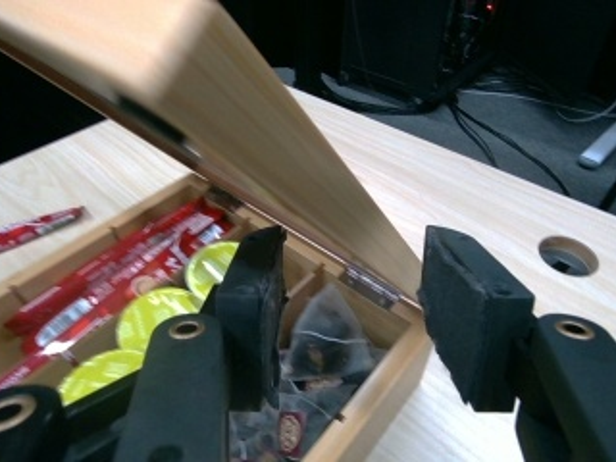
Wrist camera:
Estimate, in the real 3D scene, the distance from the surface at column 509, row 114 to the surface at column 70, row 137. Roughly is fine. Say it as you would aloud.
one hundred seventy-six centimetres
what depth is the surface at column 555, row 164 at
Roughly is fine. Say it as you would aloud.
one hundred fifty-three centimetres
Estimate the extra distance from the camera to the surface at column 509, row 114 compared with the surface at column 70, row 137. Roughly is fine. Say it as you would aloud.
one hundred twenty-five centimetres
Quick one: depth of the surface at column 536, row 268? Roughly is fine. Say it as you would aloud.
thirty-six centimetres
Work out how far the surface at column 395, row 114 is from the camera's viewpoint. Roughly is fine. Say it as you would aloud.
one hundred seventy-nine centimetres
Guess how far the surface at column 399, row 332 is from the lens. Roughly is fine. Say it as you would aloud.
twenty-five centimetres
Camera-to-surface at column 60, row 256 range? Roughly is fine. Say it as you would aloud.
twenty-eight centimetres
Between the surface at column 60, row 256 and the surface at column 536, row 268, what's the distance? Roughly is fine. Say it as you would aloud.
thirty-seven centimetres
